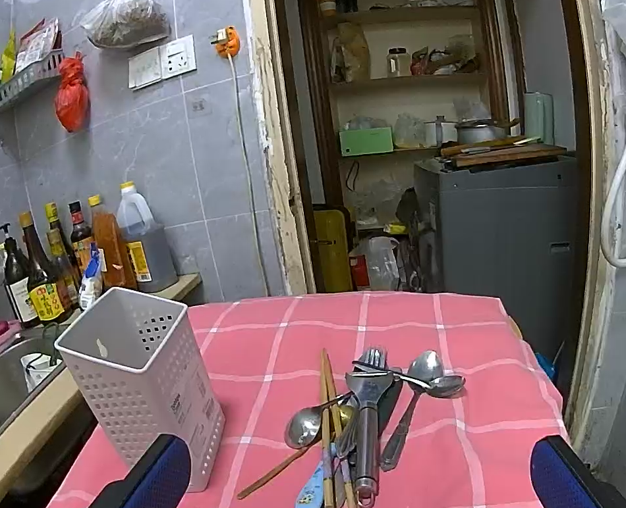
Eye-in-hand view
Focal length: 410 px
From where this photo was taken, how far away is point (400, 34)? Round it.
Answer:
1.87 meters.
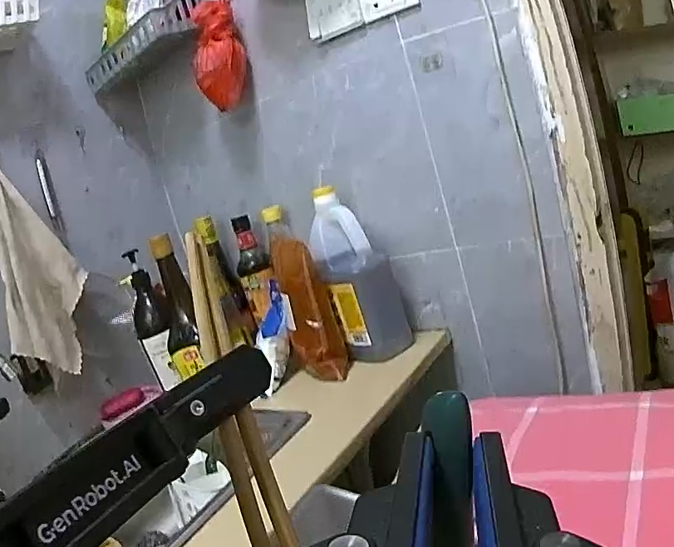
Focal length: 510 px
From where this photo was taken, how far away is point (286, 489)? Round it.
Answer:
0.48 meters.
